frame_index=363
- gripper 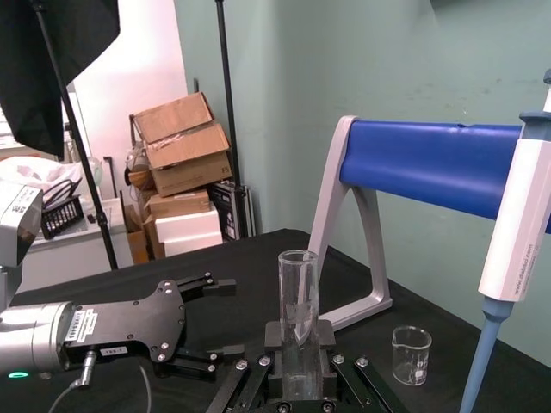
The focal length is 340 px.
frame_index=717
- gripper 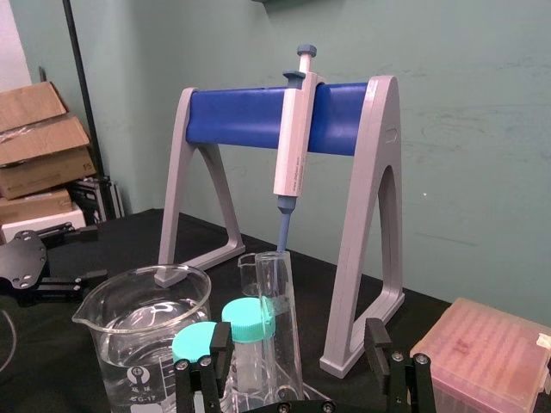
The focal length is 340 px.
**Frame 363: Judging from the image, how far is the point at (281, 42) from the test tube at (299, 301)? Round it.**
That's roughly 126 cm.

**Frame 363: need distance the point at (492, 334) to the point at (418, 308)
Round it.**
About 28 cm, straight-line.

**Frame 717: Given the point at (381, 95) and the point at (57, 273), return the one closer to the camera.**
The nearer one is the point at (381, 95).

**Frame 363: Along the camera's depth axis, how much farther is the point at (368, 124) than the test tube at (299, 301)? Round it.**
Around 21 cm, I think.

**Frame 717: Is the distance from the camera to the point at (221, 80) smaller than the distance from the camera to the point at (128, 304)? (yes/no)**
no

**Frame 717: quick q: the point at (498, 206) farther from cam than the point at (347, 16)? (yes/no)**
no

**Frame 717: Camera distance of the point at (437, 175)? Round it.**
67 cm.

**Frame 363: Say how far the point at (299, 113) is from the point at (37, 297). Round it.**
They're about 95 cm apart.

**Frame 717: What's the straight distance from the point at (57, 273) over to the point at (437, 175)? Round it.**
It comes to 71 cm.

